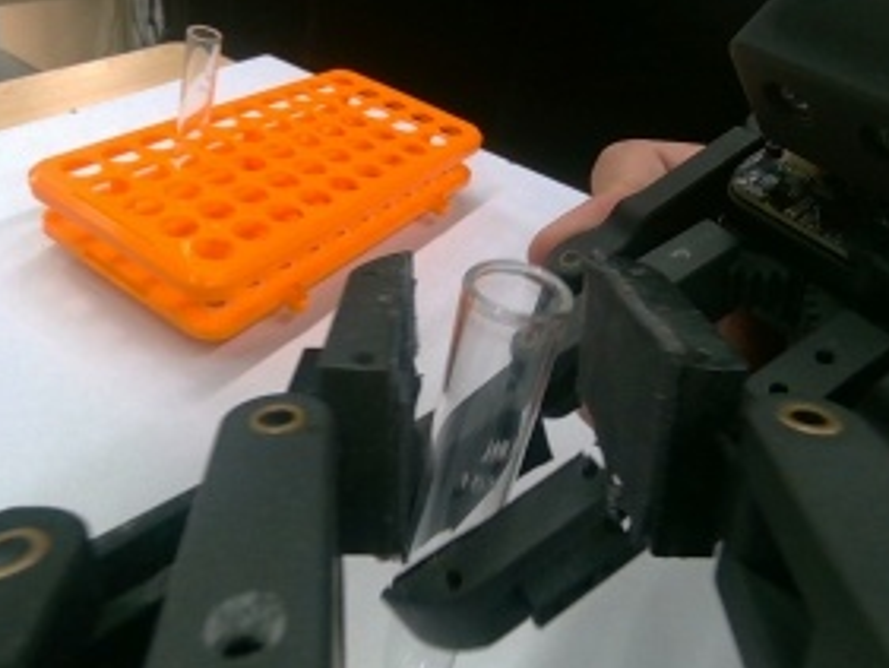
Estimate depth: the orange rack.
approx. 32.8 cm
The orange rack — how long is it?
approx. 23.7 cm
